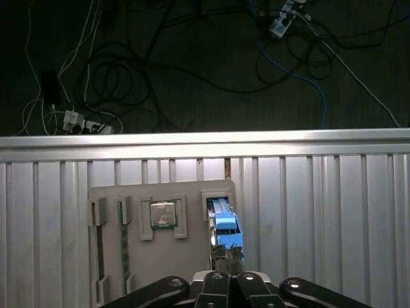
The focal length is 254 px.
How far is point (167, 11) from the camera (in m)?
1.19
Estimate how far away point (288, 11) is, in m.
1.15
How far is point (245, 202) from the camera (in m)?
0.36
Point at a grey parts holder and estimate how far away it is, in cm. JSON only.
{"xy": [186, 257], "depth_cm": 35.2}
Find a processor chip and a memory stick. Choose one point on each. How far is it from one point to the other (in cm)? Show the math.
Processor chip: at (162, 214), depth ≈ 34.1 cm
Memory stick: at (121, 237), depth ≈ 33.0 cm
Gap across the image ≈ 5.9 cm
Depth gap = 34.1 − 33.0 = 1.1 cm
Distance = √(gap across the image² + depth gap²) = √(5.9² + 1.1²) = 6.0 cm
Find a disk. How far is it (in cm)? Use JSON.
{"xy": [223, 222], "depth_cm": 20.0}
